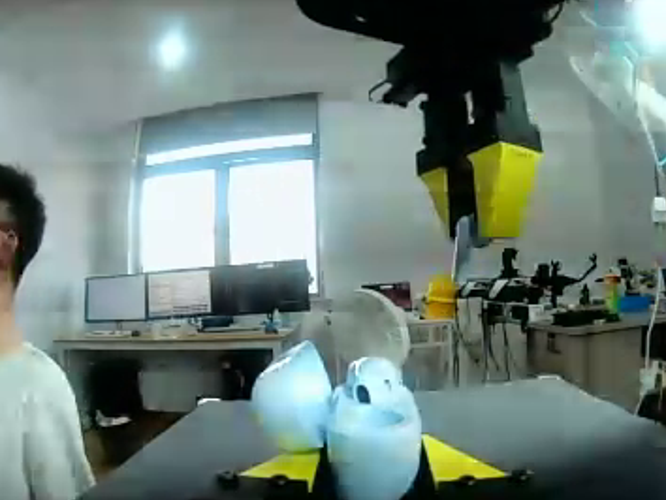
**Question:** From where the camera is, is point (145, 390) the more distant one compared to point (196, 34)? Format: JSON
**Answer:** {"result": true}

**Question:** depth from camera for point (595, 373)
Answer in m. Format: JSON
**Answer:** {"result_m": 1.25}

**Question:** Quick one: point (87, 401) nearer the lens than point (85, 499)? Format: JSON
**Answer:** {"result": false}

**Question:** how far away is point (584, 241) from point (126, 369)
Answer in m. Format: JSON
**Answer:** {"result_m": 3.49}

